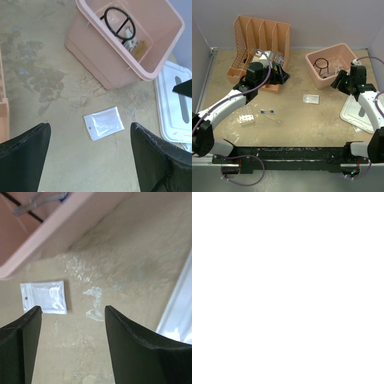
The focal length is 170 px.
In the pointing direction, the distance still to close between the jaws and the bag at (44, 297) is 112 millimetres.
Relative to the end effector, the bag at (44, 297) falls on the left.
